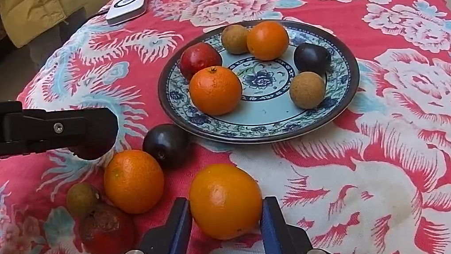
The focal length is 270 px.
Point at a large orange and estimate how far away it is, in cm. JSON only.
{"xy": [215, 87], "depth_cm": 16.4}
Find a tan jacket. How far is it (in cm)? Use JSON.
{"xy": [33, 3], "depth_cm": 63.5}
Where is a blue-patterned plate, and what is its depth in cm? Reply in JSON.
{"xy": [267, 115], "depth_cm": 17.4}
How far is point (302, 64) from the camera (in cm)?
18.7
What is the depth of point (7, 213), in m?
0.160
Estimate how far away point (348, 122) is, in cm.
16.3
